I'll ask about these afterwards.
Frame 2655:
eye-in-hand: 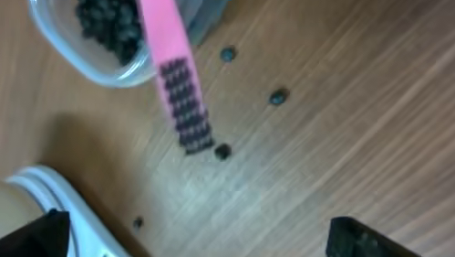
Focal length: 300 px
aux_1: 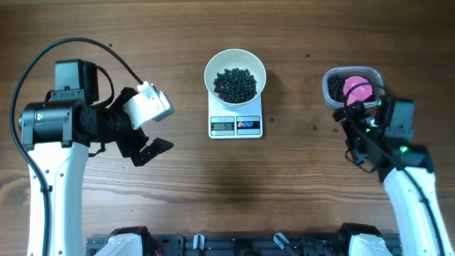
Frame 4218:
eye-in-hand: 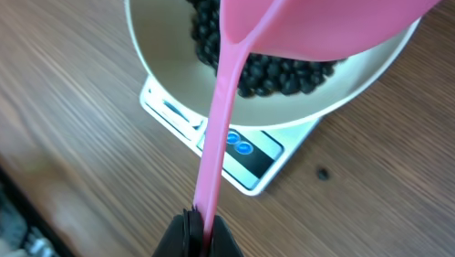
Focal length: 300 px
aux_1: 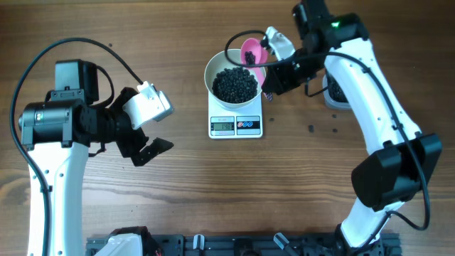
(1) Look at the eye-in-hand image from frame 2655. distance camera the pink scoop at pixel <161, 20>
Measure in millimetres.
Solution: It's roughly 122 millimeters from the lens.
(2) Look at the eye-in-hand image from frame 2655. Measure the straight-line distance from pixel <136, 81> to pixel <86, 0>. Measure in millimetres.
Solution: Around 80 millimeters.
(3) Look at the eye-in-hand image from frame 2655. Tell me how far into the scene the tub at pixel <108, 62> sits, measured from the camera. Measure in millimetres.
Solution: The tub at pixel <108, 62> sits about 171 millimeters away.
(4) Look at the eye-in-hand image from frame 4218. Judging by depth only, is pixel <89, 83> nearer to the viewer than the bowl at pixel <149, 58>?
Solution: No
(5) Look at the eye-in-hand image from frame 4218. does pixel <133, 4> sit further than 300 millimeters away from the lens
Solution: No
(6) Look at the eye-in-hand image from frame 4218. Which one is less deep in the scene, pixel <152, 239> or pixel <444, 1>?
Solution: Pixel <444, 1> is the nearer one.
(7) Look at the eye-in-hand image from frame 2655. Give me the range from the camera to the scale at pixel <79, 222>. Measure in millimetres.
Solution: About 286 millimeters.
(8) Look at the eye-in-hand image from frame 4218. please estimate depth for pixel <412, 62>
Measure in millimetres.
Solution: I'd estimate 228 millimeters.
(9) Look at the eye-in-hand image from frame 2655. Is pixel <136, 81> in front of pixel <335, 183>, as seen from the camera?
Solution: Yes
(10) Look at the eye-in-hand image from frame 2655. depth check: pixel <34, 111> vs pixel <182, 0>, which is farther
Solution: The more distant is pixel <34, 111>.
